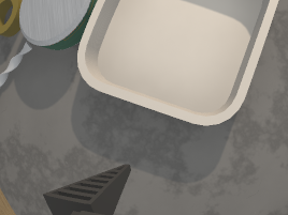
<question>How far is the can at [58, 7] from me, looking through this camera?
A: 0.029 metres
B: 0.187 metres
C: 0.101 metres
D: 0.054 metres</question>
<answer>B</answer>
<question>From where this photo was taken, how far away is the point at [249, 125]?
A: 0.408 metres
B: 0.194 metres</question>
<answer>B</answer>
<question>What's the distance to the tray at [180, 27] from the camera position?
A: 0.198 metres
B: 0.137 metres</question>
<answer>A</answer>
